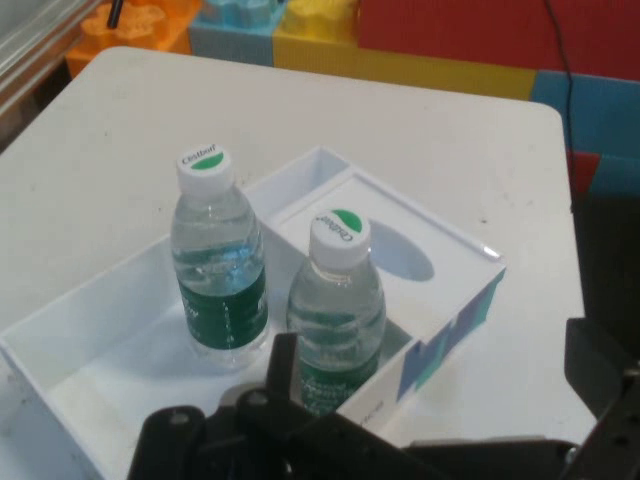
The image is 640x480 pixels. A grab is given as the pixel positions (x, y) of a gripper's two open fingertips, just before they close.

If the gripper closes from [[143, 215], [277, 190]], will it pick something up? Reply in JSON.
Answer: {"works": true}

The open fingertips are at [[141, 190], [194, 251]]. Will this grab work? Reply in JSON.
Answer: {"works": false, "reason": "slips"}

